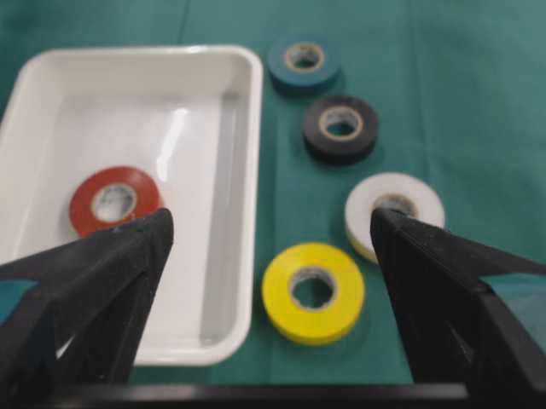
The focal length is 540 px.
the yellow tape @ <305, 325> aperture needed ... 7 centimetres
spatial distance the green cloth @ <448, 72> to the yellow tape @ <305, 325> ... 30 centimetres
